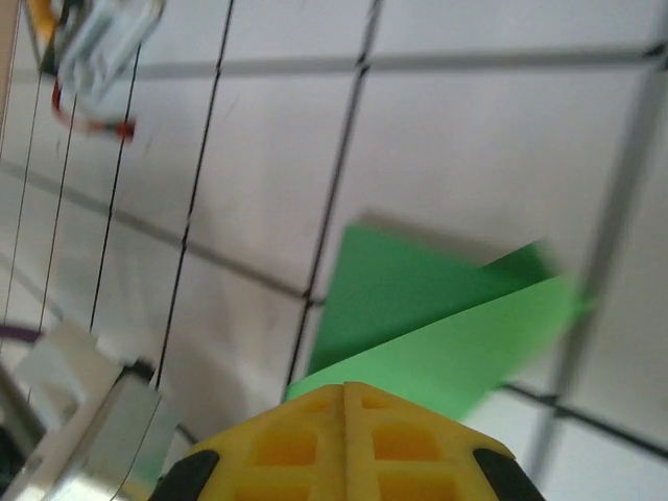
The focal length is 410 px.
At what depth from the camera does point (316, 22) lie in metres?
0.18

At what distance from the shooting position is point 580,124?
11.9 centimetres

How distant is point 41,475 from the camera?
0.386ft

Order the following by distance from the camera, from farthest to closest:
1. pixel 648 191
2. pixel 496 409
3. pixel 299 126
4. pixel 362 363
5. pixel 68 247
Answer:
1. pixel 68 247
2. pixel 299 126
3. pixel 362 363
4. pixel 496 409
5. pixel 648 191

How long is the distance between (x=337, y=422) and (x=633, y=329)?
3.46 inches

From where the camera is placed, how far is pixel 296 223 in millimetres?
185

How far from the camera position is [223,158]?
22.0 cm

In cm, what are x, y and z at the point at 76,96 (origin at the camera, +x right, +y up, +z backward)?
(-21.7, 13.4, -34.5)

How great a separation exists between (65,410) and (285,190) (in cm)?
11.9

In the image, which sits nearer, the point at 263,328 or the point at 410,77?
the point at 410,77

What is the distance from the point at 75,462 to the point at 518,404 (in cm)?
13.2

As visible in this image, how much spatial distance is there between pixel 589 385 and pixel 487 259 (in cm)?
4.5

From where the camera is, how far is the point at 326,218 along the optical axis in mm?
175

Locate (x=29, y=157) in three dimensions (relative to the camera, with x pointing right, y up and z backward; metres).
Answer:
(-0.309, 0.100, -0.415)

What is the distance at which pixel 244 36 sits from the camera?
0.21m

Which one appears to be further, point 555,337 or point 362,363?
point 362,363

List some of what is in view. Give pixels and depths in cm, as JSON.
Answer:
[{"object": "green layers", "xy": [438, 313], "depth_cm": 13.6}]

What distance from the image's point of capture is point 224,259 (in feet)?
0.71
